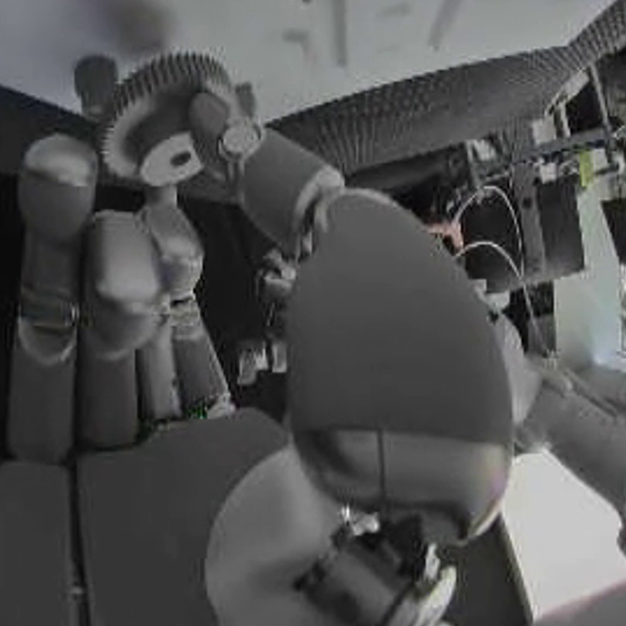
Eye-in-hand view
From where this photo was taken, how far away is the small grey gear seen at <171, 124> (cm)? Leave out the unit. 9.5
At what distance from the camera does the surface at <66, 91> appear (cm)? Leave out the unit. 10.7
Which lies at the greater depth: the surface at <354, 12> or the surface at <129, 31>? surface at <354, 12>
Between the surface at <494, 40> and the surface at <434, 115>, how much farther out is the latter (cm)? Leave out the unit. 17.8
